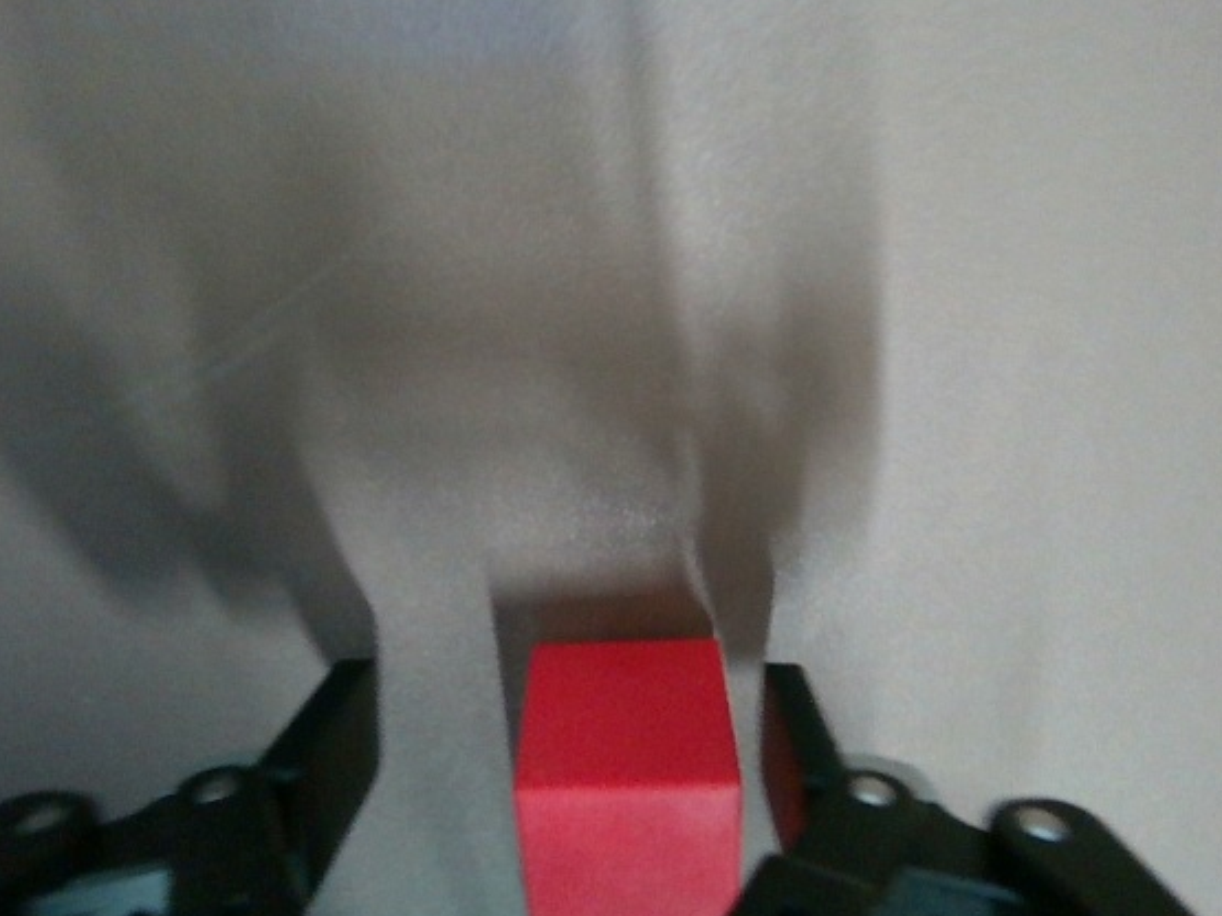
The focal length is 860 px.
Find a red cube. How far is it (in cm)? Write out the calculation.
Pixel: (626, 778)
Edge pixels: (516, 783), (738, 783)
Apparent span = 738 − 516 = 222 px
Real span ≈ 3.3 cm
Distance from the camera = focal length × real span ÷ apparent span = 860 × 3.3 ÷ 222 = 12.8 cm
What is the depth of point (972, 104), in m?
0.135
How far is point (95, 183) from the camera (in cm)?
13.4
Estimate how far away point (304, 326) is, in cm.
14.3
